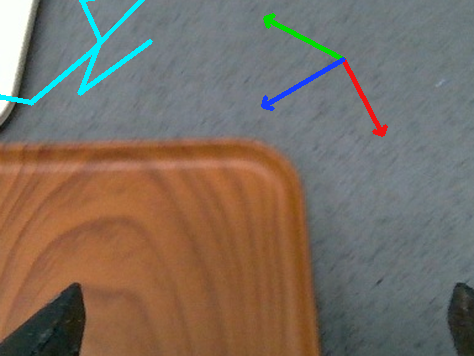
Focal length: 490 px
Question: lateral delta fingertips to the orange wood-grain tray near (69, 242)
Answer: Left: 79 millimeters

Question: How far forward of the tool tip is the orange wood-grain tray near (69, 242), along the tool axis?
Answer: 115 millimeters

